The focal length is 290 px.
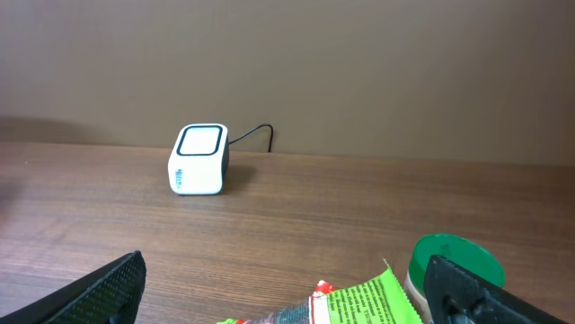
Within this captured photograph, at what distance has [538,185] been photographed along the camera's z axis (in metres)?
0.504

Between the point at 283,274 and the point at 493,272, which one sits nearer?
the point at 493,272

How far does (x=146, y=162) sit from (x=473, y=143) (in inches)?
26.62

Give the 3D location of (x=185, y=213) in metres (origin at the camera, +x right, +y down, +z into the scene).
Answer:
(-0.153, 0.081, 0.449)

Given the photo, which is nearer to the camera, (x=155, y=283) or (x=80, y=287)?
(x=80, y=287)

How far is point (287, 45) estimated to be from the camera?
55.1 centimetres

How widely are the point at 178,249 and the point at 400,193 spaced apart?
358 millimetres

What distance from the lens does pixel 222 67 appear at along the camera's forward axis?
590mm

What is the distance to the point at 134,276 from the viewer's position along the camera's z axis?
0.088 meters

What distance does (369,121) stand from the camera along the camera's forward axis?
0.594m

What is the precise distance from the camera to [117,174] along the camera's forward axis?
1.884 ft

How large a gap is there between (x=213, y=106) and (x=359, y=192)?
357 millimetres

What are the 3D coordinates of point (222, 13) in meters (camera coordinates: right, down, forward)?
(-0.116, -0.277, 0.543)

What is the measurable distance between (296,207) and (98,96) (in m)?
0.539

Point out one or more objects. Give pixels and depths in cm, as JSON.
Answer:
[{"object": "green lid", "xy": [466, 253], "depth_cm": 24.3}, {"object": "packet", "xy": [359, 307], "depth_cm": 23.2}, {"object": "scanner", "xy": [199, 159], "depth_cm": 48.2}]

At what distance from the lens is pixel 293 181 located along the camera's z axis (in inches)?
21.02

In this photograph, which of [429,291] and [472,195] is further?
[472,195]

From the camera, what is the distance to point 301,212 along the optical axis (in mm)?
445
